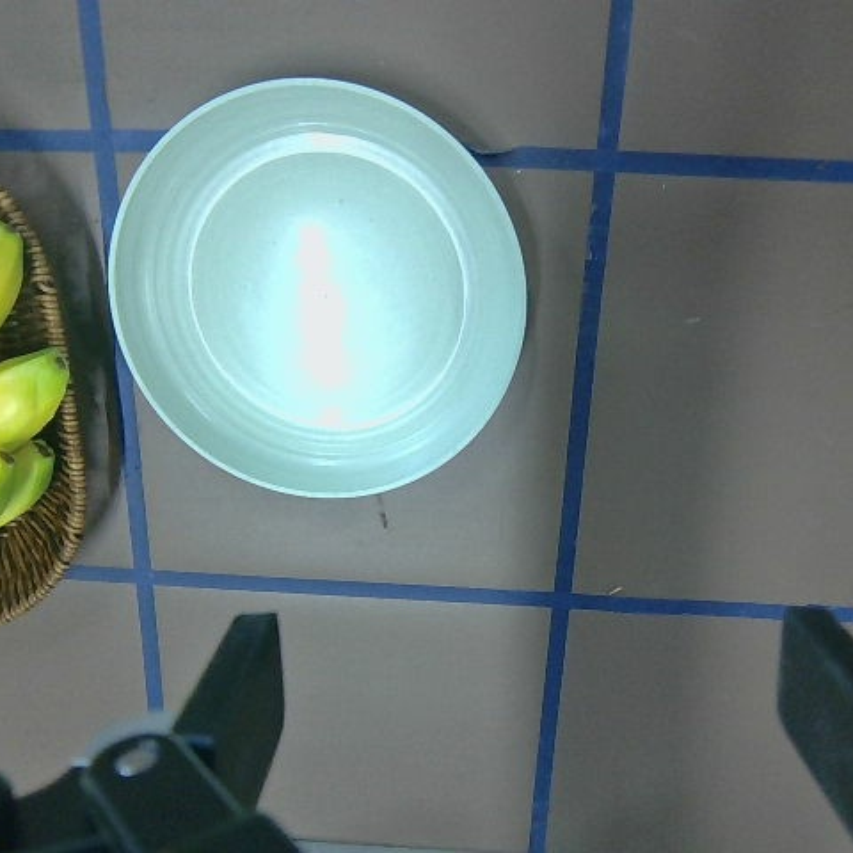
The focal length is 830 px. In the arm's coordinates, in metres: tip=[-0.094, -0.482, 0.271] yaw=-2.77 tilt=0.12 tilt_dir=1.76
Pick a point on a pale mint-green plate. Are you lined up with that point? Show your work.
Pale mint-green plate: pixel (318, 279)
Where the gripper would land: (515, 338)
Offset right in the picture ~ -0.095 m
Offset up in the picture ~ 0.026 m
Picture right, in the arm's axes = (cos(yaw), sin(yaw)) = (cos(-2.77), sin(-2.77)) = (-0.932, -0.363)
Picture up, in the arm's axes = (-sin(yaw), cos(yaw)) = (0.363, -0.932)
Move = offset right * picture right + offset up * picture up = -0.095 * (-0.932, -0.363) + 0.026 * (0.363, -0.932) = (0.098, 0.010) m
Goal = tip + move = (-0.094, -0.482) + (0.098, 0.010) = (0.004, -0.472) m
Distance to move = sqrt(0.098**2 + 0.010**2) = 0.099 m
Lined up (within 0.02 m)? 0.099 >= 0.02, so no
